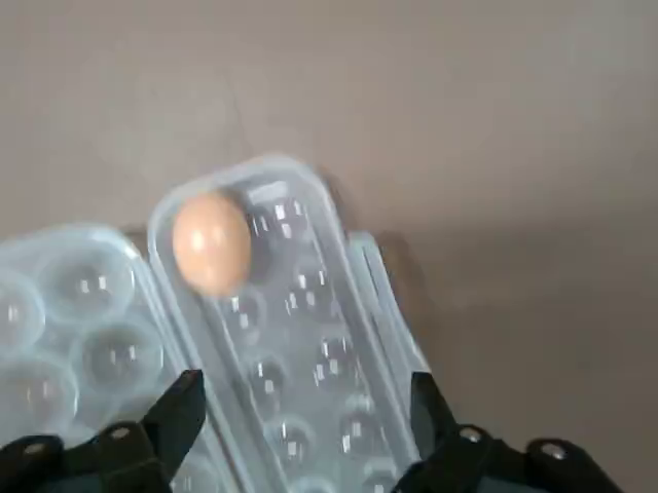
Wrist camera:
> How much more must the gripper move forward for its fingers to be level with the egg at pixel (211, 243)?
I'd say 5.9 cm.
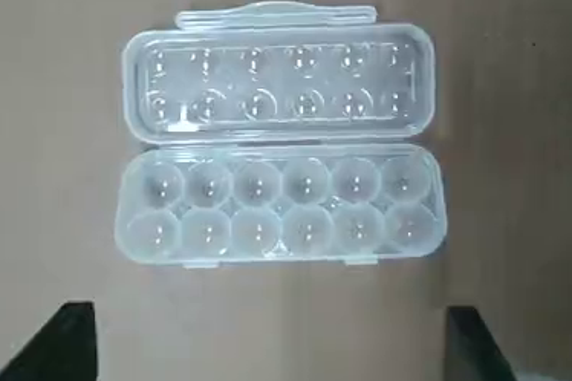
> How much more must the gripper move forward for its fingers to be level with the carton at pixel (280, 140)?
I'd say 43.5 cm.
